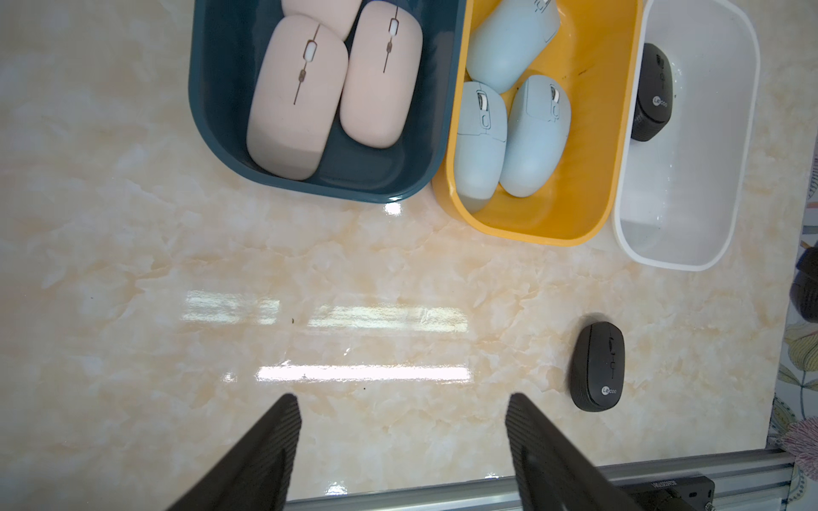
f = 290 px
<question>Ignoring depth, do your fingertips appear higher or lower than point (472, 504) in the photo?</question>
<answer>The fingertips are higher in the photo.</answer>
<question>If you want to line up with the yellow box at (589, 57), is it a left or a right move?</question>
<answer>Right, I think.</answer>
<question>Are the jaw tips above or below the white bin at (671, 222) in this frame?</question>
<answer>The jaw tips appear below the white bin at (671, 222) in the frame.</answer>
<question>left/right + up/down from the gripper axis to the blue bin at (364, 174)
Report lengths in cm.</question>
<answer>The move is 3.7 centimetres to the left and 2.8 centimetres up.</answer>
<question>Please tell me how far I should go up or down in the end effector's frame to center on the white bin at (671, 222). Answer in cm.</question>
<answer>The gripper's vertical error to the white bin at (671, 222), expressed in its own frame, is 4.0 centimetres down.</answer>
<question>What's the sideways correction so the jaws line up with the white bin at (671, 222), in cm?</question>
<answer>Looks like 32.1 centimetres to the right.</answer>
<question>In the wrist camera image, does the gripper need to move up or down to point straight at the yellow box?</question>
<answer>Up from the camera's view.</answer>
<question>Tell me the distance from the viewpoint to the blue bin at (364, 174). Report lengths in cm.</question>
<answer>25.7 centimetres or so.</answer>
